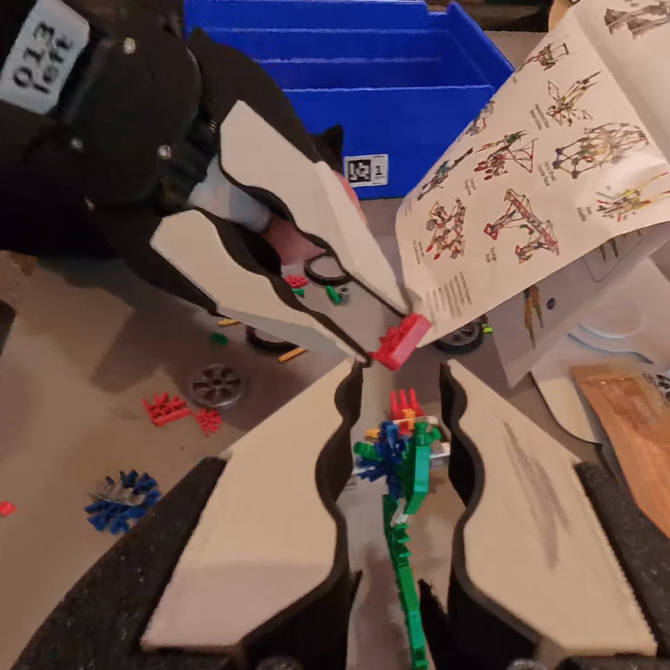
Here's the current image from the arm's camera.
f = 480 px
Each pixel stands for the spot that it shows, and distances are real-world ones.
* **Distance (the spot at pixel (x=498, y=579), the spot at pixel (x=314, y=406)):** 59 mm
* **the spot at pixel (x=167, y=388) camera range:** 345 mm
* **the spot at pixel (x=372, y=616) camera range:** 230 mm
